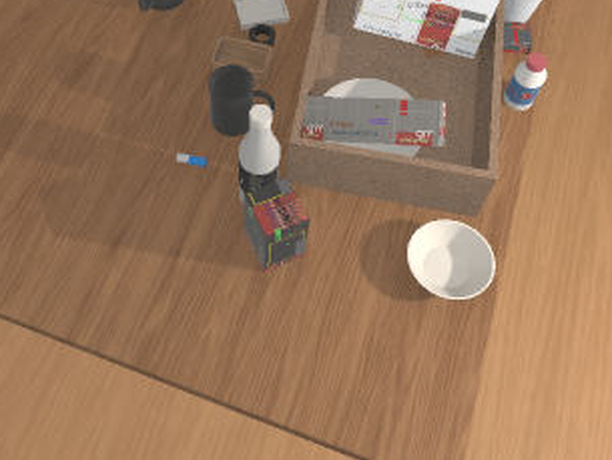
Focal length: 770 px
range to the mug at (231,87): 4.2 ft
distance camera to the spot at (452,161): 4.3 ft
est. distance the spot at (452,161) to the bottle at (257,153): 1.2 ft
